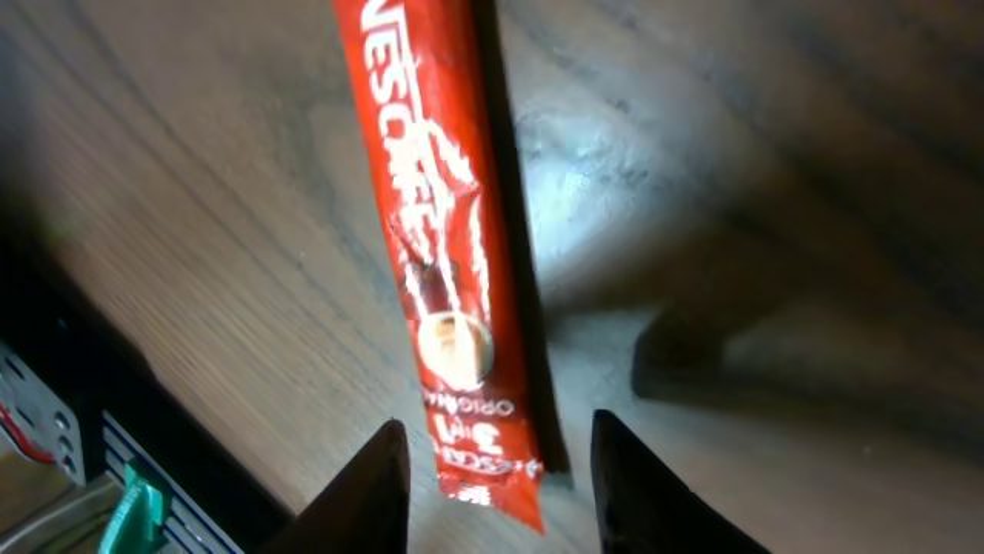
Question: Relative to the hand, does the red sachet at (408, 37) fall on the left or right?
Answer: From what I can see, left.

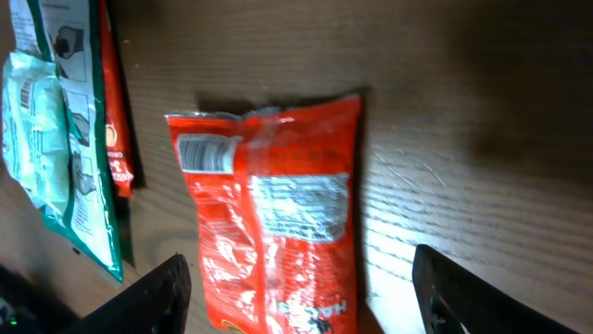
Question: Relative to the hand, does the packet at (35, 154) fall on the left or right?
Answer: From what I can see, left.

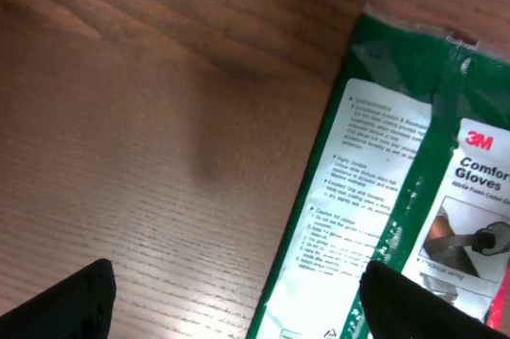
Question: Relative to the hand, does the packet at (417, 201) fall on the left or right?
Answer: From what I can see, right.

